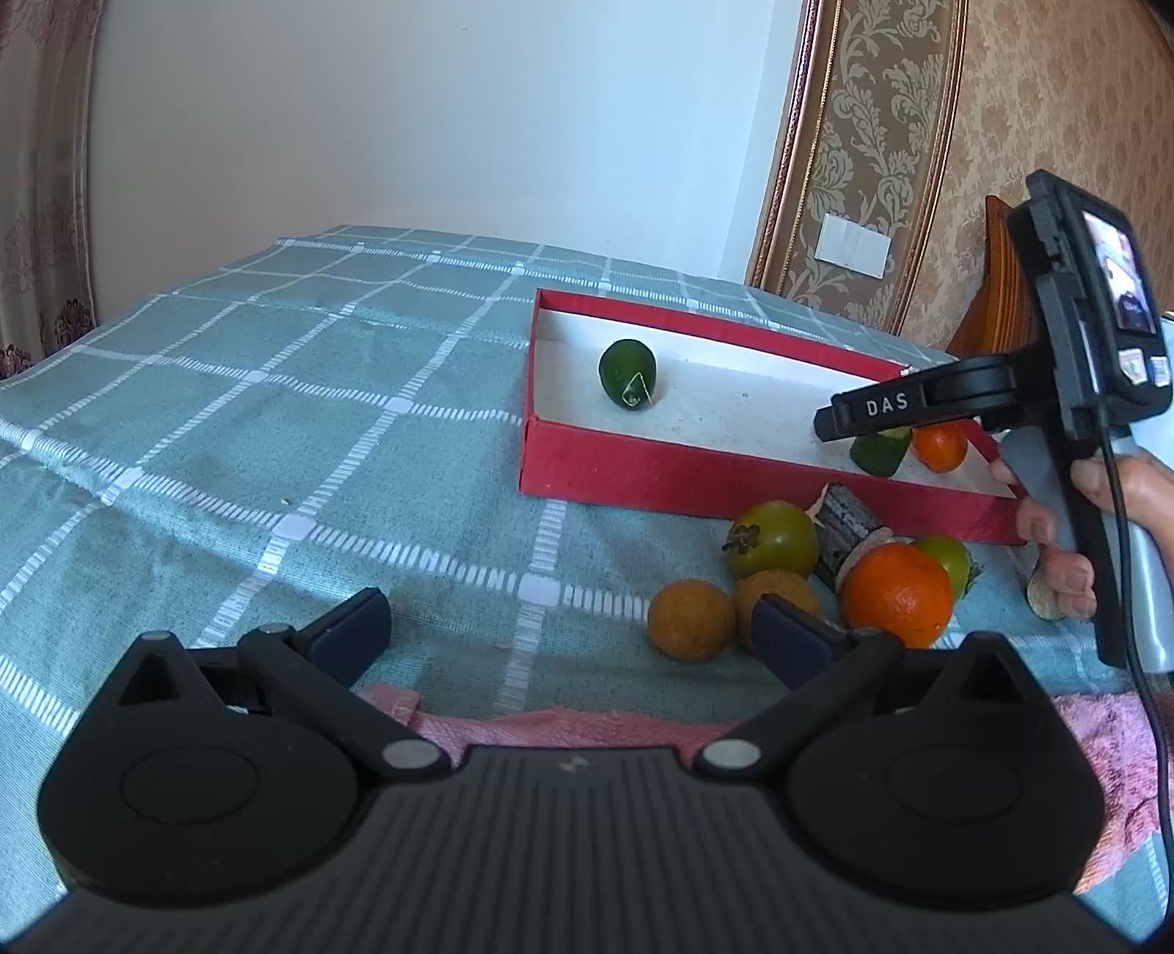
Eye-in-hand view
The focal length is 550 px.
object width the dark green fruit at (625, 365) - 0.03 m
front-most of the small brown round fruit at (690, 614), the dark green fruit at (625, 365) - the small brown round fruit
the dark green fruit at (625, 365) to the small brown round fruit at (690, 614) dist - 0.16 m
